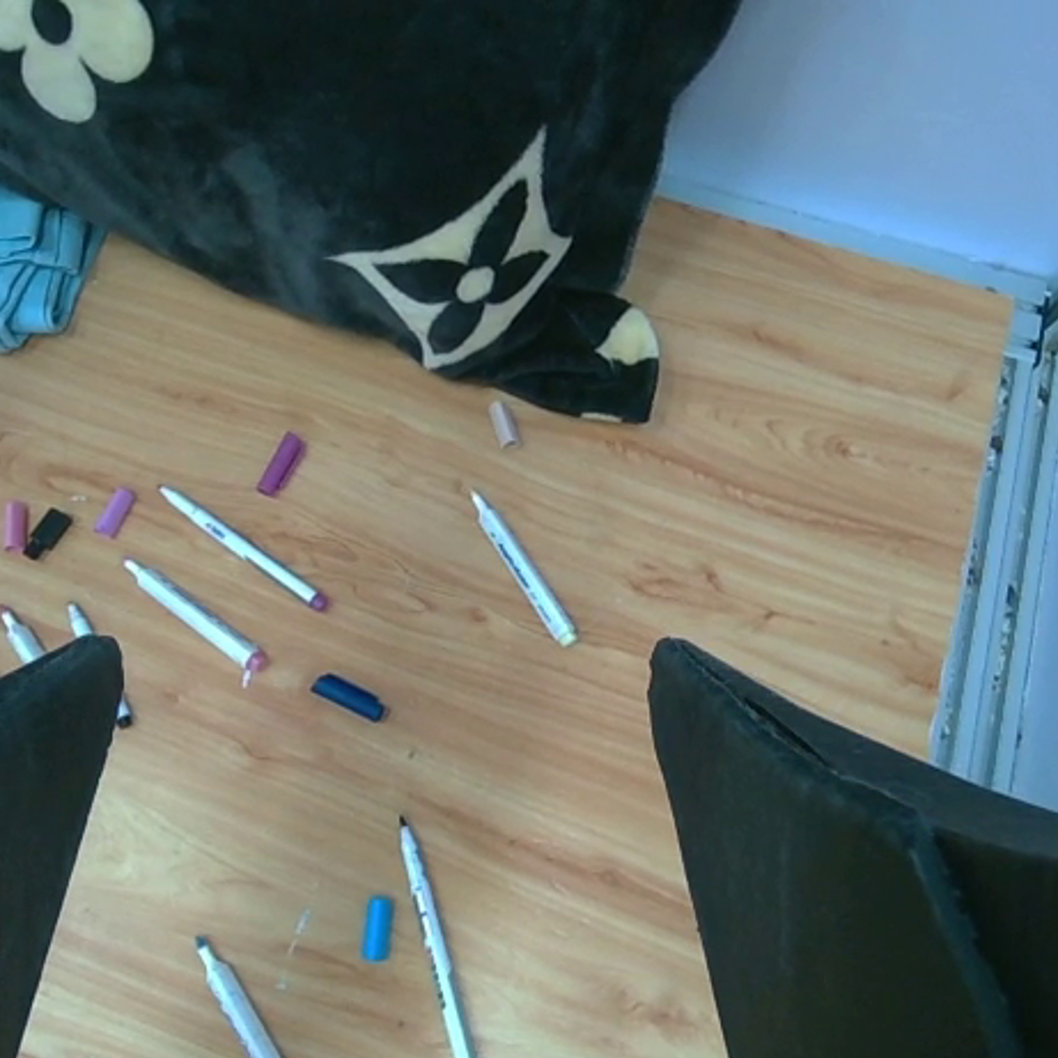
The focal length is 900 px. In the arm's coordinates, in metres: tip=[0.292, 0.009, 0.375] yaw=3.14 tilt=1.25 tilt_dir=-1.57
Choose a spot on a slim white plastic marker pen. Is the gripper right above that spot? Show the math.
Slim white plastic marker pen: pixel (434, 939)
Going straight down, the gripper lands at: (409, 828)
Gap right in the image ≈ 0.013 m
Gap up in the image ≈ -0.055 m
Image right, in the arm's axes = (cos(yaw), sin(yaw)) = (cos(3.14), sin(3.14)) = (-1.000, 0.002)
Image up, in the arm's axes = (-sin(yaw), cos(yaw)) = (-0.002, -1.000)
Move = gap right × image right + gap up × image up = 0.013 × (-1.000, 0.002) + (-0.055) × (-0.002, -1.000) = (-0.013, 0.055) m
Goal = tip + move = (0.292, 0.009) + (-0.013, 0.055) = (0.279, 0.064) m
Distance to move = √((-0.013)² + 0.055²) = 0.057 m
Lined up (within 0.02 m)? 0.057 ≥ 0.02, so no
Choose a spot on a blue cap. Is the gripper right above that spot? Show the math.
Blue cap: pixel (377, 912)
Going straight down, the gripper lands at: (409, 828)
Gap right in the image ≈ -0.017 m
Gap up in the image ≈ -0.042 m
Image right, in the arm's axes = (cos(yaw), sin(yaw)) = (cos(3.14), sin(3.14)) = (-1.000, 0.002)
Image up, in the arm's axes = (-sin(yaw), cos(yaw)) = (-0.002, -1.000)
Move = gap right × image right + gap up × image up = -0.017 × (-1.000, 0.002) + (-0.042) × (-0.002, -1.000) = (0.017, 0.042) m
Goal = tip + move = (0.292, 0.009) + (0.017, 0.042) = (0.309, 0.051) m
Distance to move = √(0.017² + 0.042²) = 0.045 m
Lined up (within 0.02 m)? 0.045 ≥ 0.02, so no
